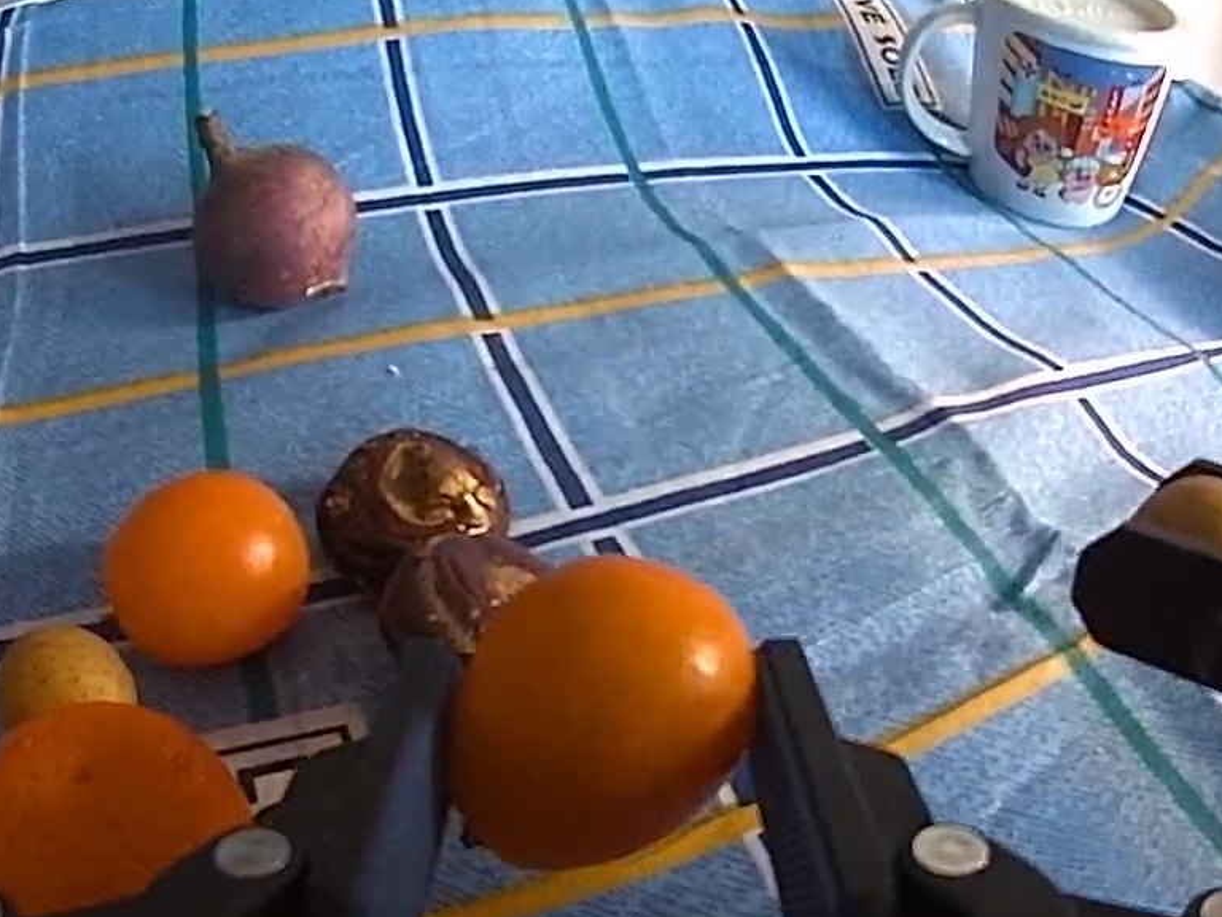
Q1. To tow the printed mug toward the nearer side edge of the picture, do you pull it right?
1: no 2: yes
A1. 2

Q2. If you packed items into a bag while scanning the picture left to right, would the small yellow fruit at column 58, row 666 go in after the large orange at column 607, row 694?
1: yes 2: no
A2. 2

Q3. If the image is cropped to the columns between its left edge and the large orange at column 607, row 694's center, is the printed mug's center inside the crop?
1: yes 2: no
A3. 2

